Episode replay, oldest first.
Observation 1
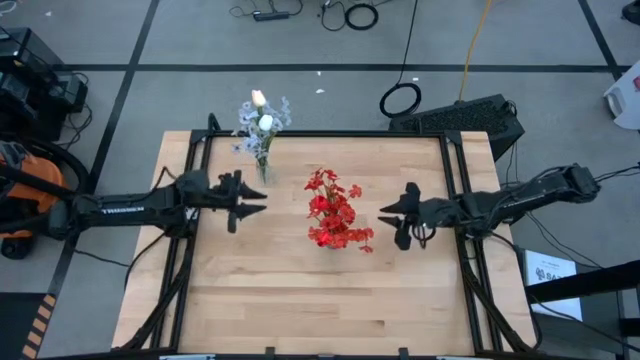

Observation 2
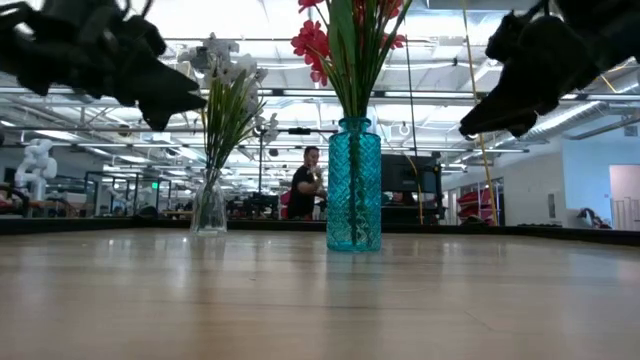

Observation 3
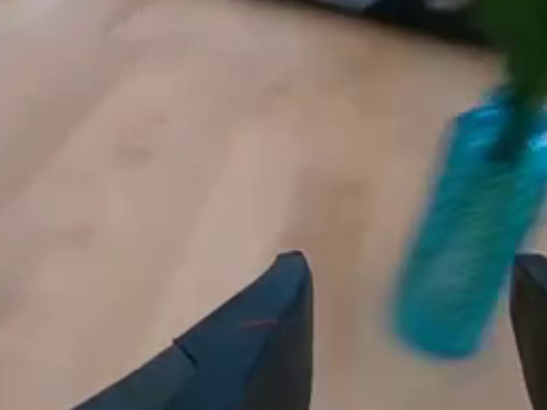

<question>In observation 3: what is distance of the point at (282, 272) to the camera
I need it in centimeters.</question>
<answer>9.7 cm.</answer>
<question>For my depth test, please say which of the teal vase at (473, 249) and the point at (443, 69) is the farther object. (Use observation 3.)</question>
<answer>The point at (443, 69).</answer>
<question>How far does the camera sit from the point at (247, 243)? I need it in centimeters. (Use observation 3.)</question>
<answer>39.2 cm.</answer>
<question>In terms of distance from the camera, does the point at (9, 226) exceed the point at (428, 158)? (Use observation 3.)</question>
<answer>Nope.</answer>
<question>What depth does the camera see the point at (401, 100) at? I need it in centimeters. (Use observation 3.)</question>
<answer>56.7 cm.</answer>
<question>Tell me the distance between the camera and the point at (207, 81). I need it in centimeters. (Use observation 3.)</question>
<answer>53.6 cm.</answer>
